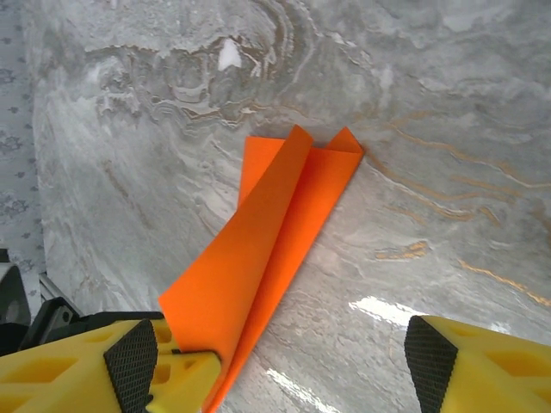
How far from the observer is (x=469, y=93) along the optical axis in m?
0.116

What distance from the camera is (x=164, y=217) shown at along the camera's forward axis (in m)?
0.277

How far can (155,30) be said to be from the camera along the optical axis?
0.256 metres

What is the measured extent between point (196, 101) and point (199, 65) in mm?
23

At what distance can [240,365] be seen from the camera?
0.215 m

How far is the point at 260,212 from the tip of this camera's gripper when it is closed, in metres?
0.062

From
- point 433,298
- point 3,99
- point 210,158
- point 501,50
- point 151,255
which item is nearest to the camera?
point 501,50

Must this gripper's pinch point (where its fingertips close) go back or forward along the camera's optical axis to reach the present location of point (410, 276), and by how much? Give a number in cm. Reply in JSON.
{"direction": "forward", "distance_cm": 4.5}

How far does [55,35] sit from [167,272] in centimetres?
36.3

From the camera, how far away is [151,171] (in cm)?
28.5

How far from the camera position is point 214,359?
176 millimetres

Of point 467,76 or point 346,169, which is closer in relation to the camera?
point 467,76

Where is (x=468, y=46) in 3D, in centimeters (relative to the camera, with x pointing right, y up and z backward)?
(6.6, 5.6, -11.5)

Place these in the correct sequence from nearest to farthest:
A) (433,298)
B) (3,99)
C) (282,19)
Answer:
(433,298) < (282,19) < (3,99)

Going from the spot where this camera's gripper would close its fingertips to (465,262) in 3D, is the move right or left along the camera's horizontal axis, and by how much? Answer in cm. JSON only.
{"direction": "right", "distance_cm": 6.9}

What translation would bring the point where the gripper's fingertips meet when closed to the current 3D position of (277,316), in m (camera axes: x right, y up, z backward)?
(0.000, -0.029, -0.103)

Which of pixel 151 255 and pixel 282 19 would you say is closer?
pixel 282 19

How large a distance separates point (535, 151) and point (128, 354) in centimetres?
13.2

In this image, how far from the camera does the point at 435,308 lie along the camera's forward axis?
0.436 feet

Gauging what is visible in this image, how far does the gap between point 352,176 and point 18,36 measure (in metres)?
0.713

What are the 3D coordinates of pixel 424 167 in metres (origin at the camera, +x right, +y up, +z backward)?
(0.057, 0.015, -0.130)

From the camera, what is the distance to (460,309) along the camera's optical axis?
0.126 metres

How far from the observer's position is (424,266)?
13.4 centimetres

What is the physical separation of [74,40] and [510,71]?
434 mm

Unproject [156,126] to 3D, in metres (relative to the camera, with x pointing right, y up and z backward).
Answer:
(-0.097, 0.065, -0.271)

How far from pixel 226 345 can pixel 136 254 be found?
0.183 metres

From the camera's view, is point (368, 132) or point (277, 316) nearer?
point (368, 132)
